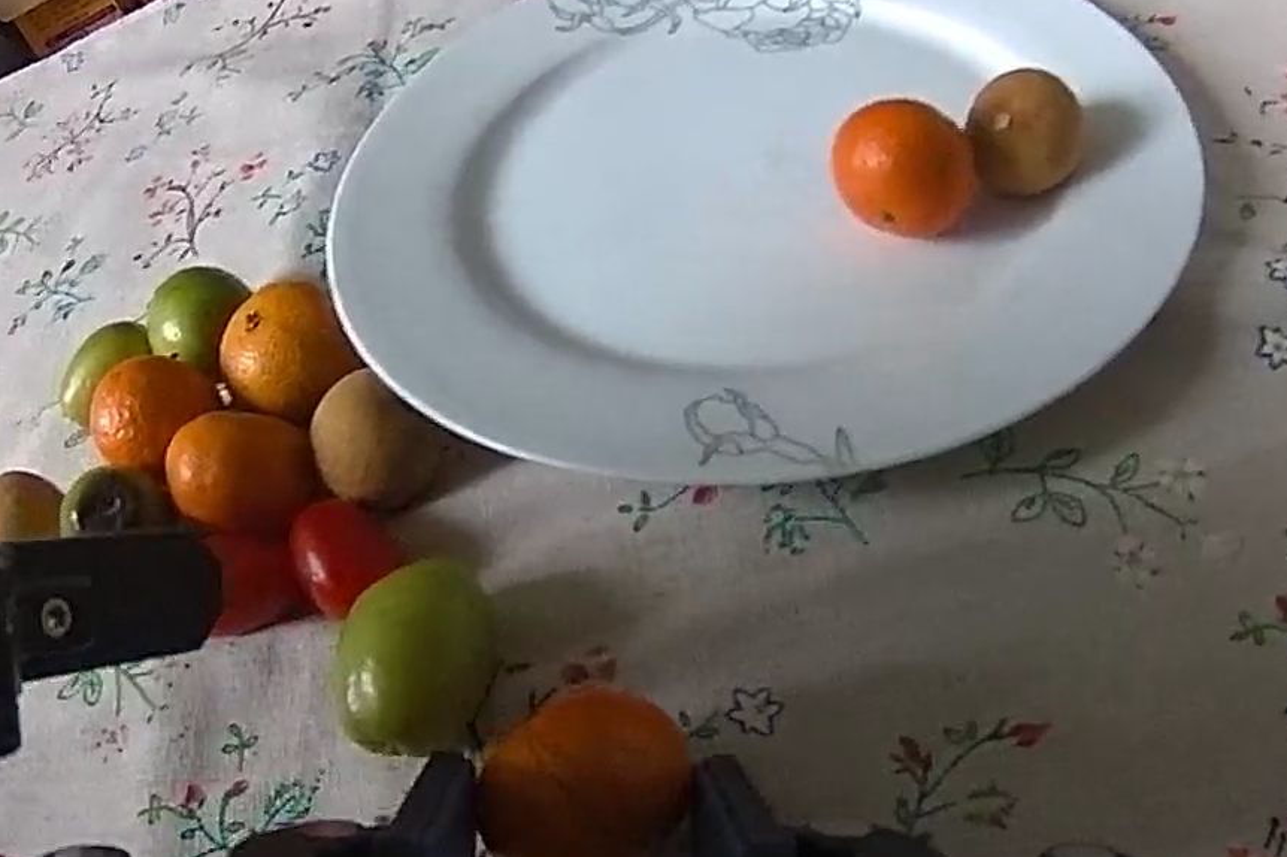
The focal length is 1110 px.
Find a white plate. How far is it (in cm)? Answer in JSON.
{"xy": [596, 253], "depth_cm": 25.0}
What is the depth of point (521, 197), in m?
0.269
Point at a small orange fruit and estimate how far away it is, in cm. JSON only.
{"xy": [904, 164], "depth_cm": 21.0}
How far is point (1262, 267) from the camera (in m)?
0.198
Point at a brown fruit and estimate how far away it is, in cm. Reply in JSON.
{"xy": [1027, 117], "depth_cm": 20.9}
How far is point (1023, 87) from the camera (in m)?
0.211
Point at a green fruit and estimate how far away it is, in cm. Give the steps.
Pixel: (414, 650)
Endpoints: (414, 563), (414, 754)
Apparent span = 754 - 563 = 191 px
Real span ≈ 3.3 cm
Distance from the camera = focal length * real span / apparent span = 1110 * 3.3 / 191 = 19.2 cm
